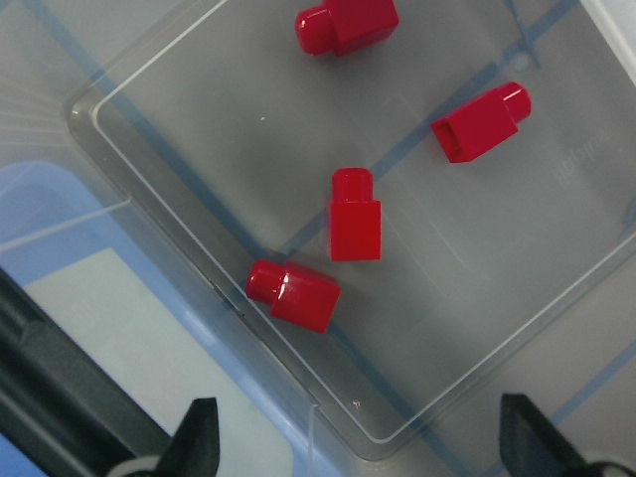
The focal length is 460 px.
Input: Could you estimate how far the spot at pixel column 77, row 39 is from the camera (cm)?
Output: 28.4 centimeters.
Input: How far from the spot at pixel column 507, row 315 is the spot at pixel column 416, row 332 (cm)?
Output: 6.8 centimeters.
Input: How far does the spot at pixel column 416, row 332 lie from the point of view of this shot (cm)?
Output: 33.1 centimeters.
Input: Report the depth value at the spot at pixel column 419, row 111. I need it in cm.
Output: 31.0 centimeters.
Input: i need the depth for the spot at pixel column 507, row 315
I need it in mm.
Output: 336 millimeters.
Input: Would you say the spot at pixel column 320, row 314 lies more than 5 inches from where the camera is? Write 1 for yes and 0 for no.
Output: 1
